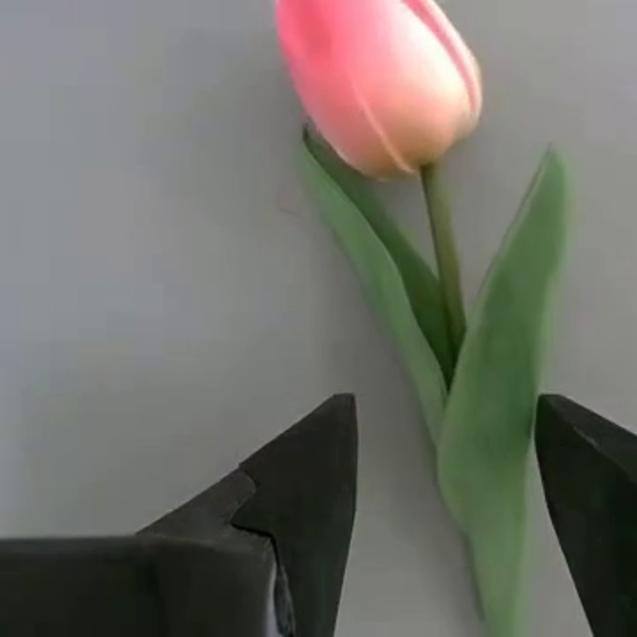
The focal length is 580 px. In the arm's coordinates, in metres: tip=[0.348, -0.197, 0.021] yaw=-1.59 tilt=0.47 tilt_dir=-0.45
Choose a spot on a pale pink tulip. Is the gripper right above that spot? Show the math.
Pale pink tulip: at (381, 80)
Where the gripper would land: (426, 417)
Gap right in the picture ≈ -0.014 m
Gap up in the picture ≈ 0.062 m
Picture right, in the arm's axes = (cos(yaw), sin(yaw)) = (cos(-1.59), sin(-1.59)) = (-0.019, -1.000)
Picture up, in the arm's axes = (-sin(yaw), cos(yaw)) = (1.000, -0.019)
Move = gap right · picture right + gap up · picture up = -0.014 · (-0.019, -1.000) + 0.062 · (1.000, -0.019) = (0.062, 0.013) m
New position = tip + move = (0.348, -0.197) + (0.062, 0.013) = (0.410, -0.184) m
Distance to move = √(0.062² + 0.013²) = 0.063 m
Lined up (within 0.02 m)? 0.063 ≥ 0.02, so no
